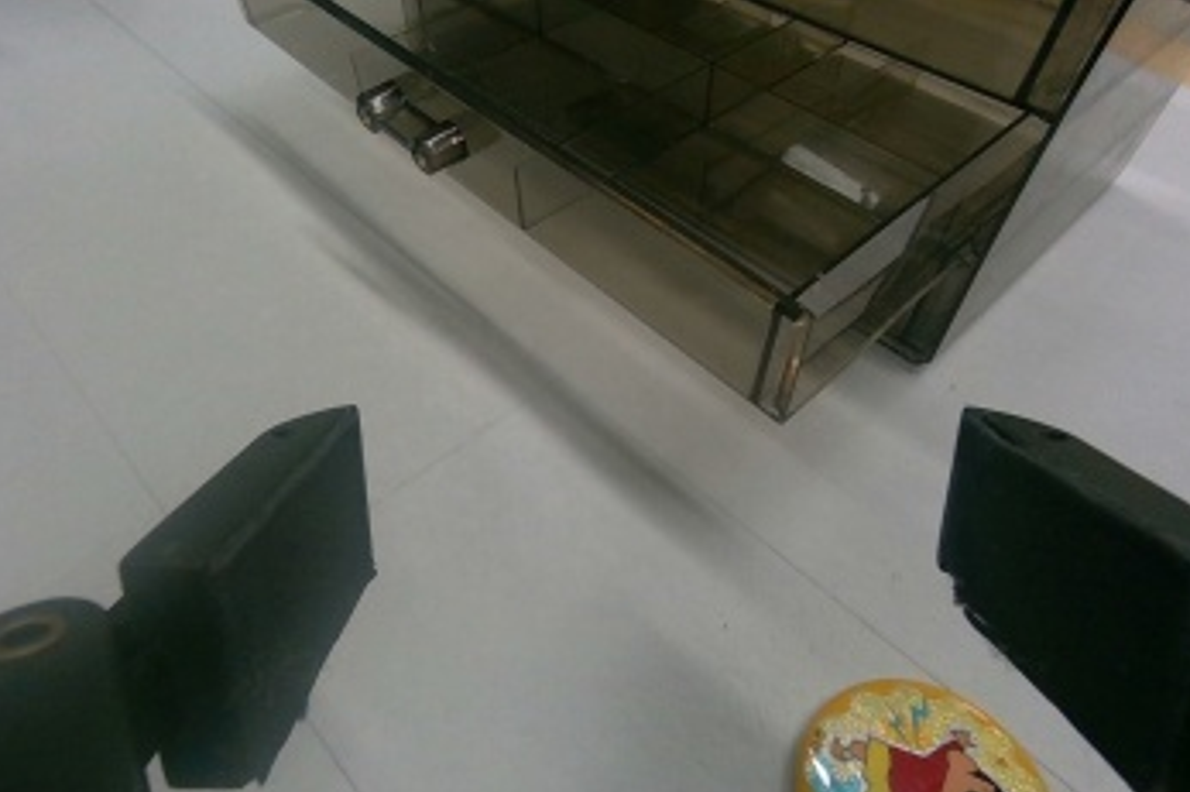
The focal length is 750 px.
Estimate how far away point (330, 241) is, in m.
0.23
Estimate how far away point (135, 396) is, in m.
0.19
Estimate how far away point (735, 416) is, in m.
0.19
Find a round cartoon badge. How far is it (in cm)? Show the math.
Position in the image: (910, 759)
Endpoints: (804, 749), (1020, 749)
Span in the image = 1020 − 804 = 216 px
Physical span ≈ 3.9 cm
Distance from the camera = focal length × physical span / span in the image = 750 × 3.9 / 216 = 13.5 cm
